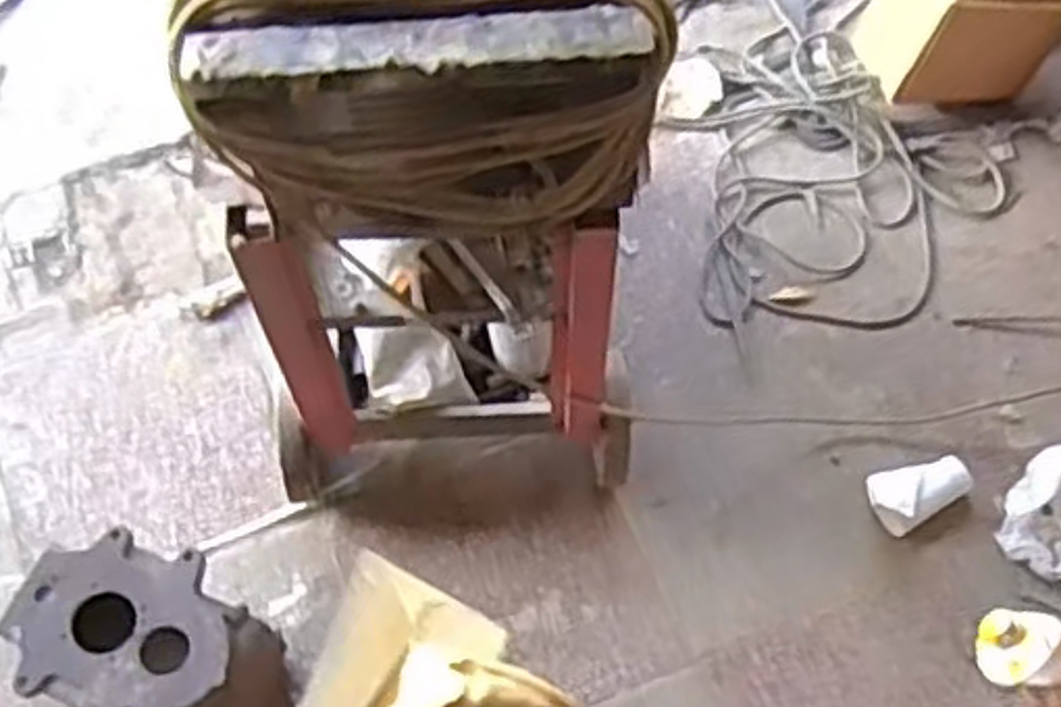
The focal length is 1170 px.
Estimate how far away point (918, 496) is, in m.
1.575
